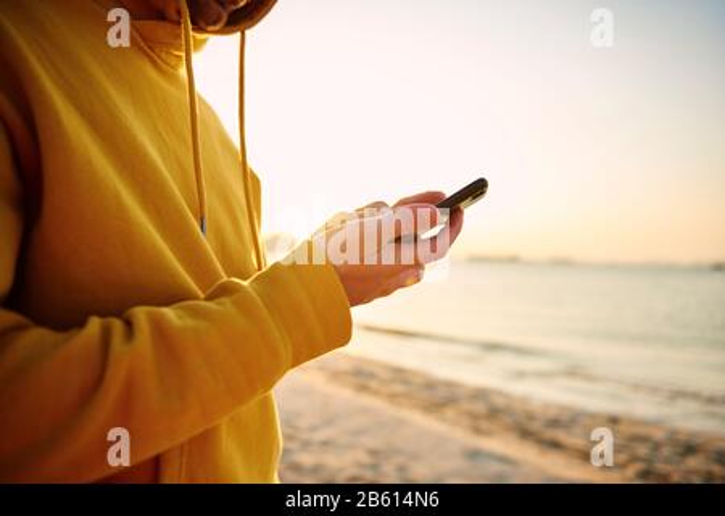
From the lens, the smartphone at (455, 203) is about 68.0 cm away.
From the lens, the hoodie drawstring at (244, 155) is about 77.7 cm away.
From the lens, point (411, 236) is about 60.7 cm away.
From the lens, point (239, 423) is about 64.3 cm away.
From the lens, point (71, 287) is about 53.8 cm away.
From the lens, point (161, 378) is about 50.2 cm away.
